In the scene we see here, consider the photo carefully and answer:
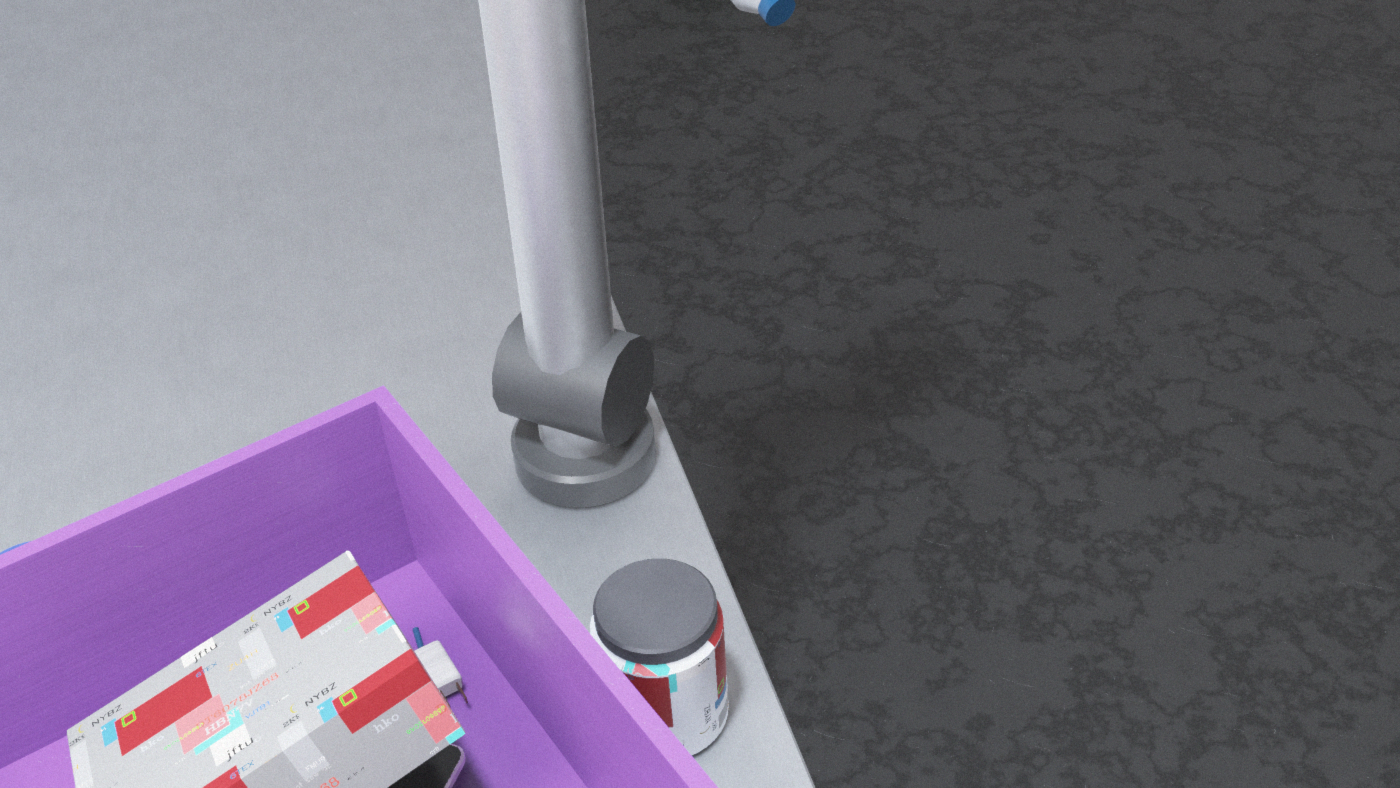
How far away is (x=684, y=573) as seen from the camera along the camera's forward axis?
37.79 inches

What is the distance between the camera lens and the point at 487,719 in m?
1.020

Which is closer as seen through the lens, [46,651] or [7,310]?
[46,651]

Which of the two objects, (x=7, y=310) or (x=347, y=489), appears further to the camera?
(x=7, y=310)

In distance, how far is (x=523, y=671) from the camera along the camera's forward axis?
99.0 centimetres

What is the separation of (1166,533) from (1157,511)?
0.047 metres

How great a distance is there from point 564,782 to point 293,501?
278 millimetres

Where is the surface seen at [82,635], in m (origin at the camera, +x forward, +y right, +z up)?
(0.988, -0.422, -0.165)

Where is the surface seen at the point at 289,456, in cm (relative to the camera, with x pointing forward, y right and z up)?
(101.0, -28.6, -4.4)

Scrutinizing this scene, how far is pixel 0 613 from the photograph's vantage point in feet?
3.086

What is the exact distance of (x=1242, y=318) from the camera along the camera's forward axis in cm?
262.3

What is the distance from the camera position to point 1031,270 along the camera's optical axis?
276.1 cm

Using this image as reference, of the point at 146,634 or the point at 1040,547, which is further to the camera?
the point at 1040,547

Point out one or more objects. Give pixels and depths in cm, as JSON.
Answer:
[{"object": "plug", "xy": [441, 669], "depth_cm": 103.0}]

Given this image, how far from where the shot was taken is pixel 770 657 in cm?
209.5

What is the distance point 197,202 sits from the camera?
1549 millimetres

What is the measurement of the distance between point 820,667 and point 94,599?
1270 mm

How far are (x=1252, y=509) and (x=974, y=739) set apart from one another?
0.643 meters
